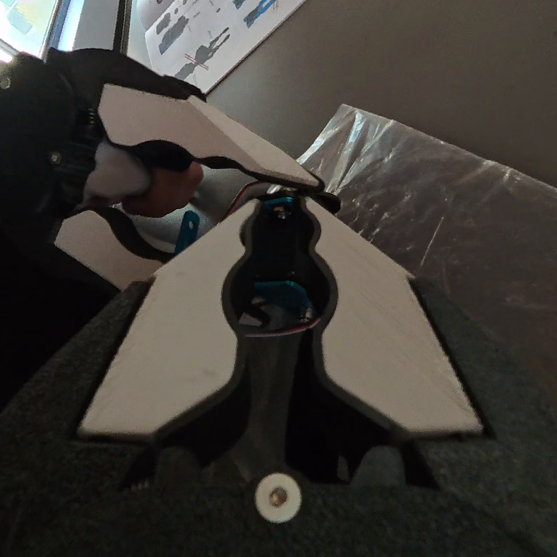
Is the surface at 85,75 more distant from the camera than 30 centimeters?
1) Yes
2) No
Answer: 2
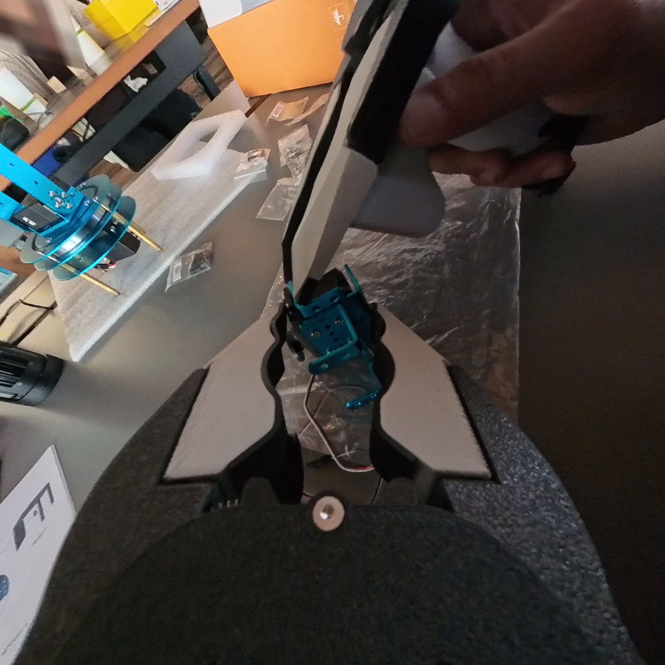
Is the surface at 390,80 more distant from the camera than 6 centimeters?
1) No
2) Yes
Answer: 2
